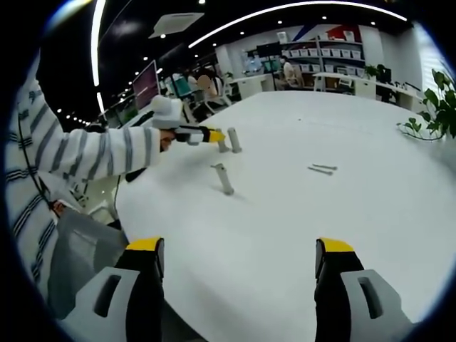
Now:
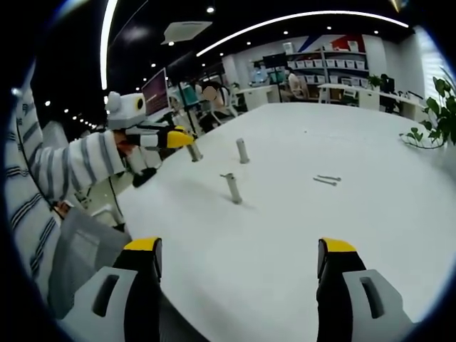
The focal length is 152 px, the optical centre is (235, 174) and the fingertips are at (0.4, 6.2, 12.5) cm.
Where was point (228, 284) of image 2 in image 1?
[223, 280]
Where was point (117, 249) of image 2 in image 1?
[114, 247]
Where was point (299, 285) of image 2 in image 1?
[297, 281]
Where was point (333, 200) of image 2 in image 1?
[328, 191]
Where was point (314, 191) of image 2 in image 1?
[308, 182]
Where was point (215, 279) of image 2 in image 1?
[211, 275]
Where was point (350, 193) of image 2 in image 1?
[345, 183]
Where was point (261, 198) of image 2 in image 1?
[254, 189]
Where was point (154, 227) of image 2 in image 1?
[149, 223]
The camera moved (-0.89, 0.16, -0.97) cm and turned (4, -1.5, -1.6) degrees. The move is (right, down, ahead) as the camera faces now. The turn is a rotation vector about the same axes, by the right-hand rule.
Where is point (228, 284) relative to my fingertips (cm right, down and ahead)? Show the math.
Match in image 1: (223, 280)
Lens distortion: too large to triangulate
Depth by eye ≈ 16.0 cm
Right of the camera ≈ -0.9 cm
Down from the camera ≈ 14.5 cm
Offset = (right, down, depth) - fingertips = (-0.9, 14.5, 16.0) - (0.4, 6.2, 12.5) = (-1.3, 8.3, 3.5) cm
Would closing now pinch that exact spot? no
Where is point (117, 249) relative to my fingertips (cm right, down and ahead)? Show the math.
Match in image 1: (114, 247)
Lens distortion: too large to triangulate
Depth by eye ≈ 20.5 cm
Right of the camera ≈ -23.7 cm
Down from the camera ≈ 15.0 cm
Offset = (right, down, depth) - fingertips = (-23.7, 15.0, 20.5) - (0.4, 6.2, 12.5) = (-24.1, 8.8, 8.0) cm
Would closing now pinch that exact spot? no
